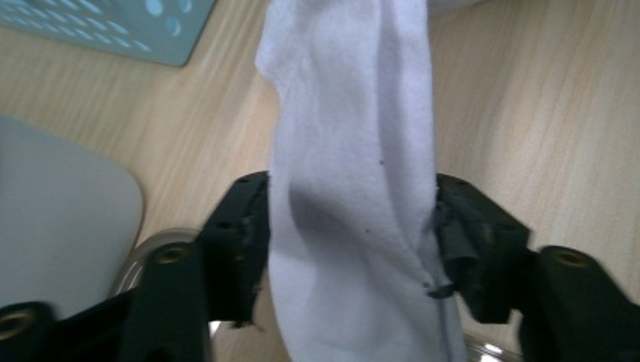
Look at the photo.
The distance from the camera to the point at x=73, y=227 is 13.6 centimetres.
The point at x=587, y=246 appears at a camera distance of 12.7 centimetres.
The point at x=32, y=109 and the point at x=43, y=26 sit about 5.4 centimetres from each other.
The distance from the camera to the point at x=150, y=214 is 17.6 centimetres.
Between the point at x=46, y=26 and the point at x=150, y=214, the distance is 13.9 centimetres.
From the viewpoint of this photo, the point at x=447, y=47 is 16.0 centimetres away.
